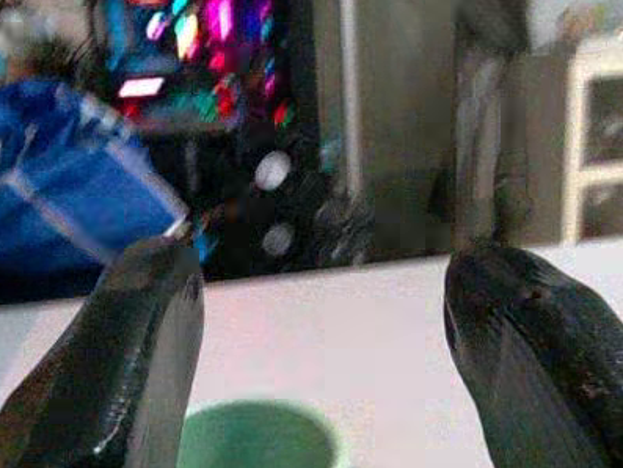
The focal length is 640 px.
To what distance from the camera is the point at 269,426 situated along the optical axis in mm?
287

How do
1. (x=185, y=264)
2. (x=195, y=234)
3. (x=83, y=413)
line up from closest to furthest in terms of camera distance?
(x=83, y=413), (x=185, y=264), (x=195, y=234)

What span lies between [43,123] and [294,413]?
596mm

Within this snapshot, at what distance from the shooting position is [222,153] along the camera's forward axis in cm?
98.6

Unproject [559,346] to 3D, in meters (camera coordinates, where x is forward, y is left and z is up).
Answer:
(0.069, -0.026, -0.012)

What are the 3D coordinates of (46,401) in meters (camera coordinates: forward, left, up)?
(0.060, 0.025, -0.016)

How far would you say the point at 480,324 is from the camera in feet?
0.284

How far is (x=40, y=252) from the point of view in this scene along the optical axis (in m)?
0.713

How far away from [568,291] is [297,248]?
3.036ft

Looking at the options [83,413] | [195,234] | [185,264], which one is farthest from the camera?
[195,234]

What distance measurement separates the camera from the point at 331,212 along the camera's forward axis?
880mm

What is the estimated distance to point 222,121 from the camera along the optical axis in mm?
994

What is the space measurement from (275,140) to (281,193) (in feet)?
0.270

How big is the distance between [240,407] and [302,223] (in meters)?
0.708

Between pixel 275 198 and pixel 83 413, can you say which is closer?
pixel 83 413

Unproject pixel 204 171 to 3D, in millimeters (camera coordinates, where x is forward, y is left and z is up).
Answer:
(1001, 171, 99)

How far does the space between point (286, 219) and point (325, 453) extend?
2.390ft

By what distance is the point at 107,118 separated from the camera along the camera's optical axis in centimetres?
81.4

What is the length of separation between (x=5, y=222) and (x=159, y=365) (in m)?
0.705

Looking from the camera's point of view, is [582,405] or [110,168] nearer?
[582,405]

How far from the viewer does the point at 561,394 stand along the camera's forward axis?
66mm

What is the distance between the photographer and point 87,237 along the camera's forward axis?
0.725 metres
